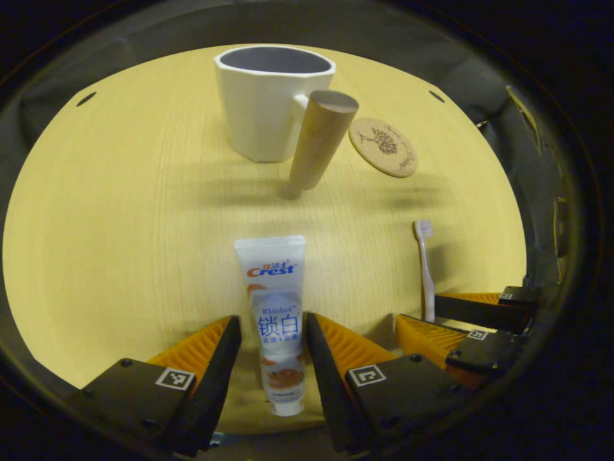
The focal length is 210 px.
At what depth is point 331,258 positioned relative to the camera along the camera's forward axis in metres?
0.165

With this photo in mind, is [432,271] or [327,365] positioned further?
[432,271]

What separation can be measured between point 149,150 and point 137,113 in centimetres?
9.8

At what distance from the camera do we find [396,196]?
0.651ft

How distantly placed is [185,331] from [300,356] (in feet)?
0.305

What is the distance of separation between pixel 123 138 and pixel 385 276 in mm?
329

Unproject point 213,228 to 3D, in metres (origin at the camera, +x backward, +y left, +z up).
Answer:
(-0.147, 0.072, 0.002)

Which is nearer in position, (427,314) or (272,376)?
(272,376)

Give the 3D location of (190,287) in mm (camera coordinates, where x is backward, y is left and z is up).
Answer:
(-131, 87, -50)

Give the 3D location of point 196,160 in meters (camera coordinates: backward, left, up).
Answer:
(-0.156, 0.097, 0.074)

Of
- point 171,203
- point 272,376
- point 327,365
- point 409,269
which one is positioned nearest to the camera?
point 327,365

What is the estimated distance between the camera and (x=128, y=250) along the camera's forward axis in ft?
0.402

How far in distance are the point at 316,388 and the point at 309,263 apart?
134mm

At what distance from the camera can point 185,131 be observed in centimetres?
16.0

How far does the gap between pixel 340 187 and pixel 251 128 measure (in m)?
0.097

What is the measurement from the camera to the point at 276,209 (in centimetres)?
16.3

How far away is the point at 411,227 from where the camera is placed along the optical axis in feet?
0.636

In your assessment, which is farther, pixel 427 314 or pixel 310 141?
pixel 427 314

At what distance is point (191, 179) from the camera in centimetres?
15.1

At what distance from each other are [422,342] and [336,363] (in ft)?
0.219

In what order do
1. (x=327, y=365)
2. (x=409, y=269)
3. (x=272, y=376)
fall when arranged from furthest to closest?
(x=409, y=269) > (x=272, y=376) > (x=327, y=365)

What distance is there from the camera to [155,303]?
0.120m

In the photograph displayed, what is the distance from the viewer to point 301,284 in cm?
14.9
